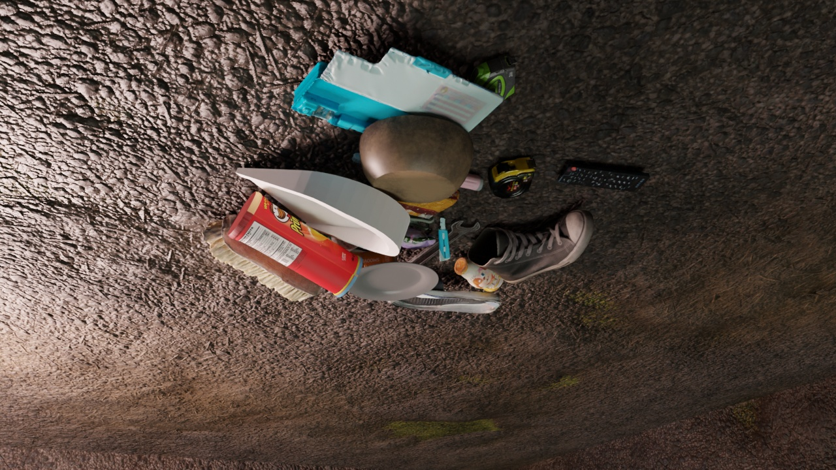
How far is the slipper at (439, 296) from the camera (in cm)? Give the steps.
Edges: (390, 302), (497, 308)
Actual span across the view ≈ 22.8 cm
Span in pixels = √((497 − 390)² + (308 − 302)²) = 107 px
Focal length ≈ 600 px
Depth = focal length × actual span ÷ span in pixels = 600 × 22.8 ÷ 107 = 127.9 cm
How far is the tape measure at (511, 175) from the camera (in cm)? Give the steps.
Edges: (488, 176), (533, 176)
Actual span across the view ≈ 7.5 cm
Span in pixels = 533 − 488 = 45 px
Depth = focal length × actual span ÷ span in pixels = 600 × 7.5 ÷ 45 = 100.0 cm
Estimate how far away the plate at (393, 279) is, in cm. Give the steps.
Edges: (354, 282), (438, 281)
Actual span across the view ≈ 16.0 cm
Span in pixels = √((438 − 354)² + (282 − 281)²) = 84 px
Depth = focal length × actual span ÷ span in pixels = 600 × 16.0 ÷ 84 = 114.3 cm
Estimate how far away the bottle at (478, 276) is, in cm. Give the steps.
Edges: (454, 264), (500, 287)
Actual span across the view ≈ 10.4 cm
Span in pixels = √((500 − 454)² + (287 − 264)²) = 51 px
Depth = focal length × actual span ÷ span in pixels = 600 × 10.4 ÷ 51 = 122.4 cm
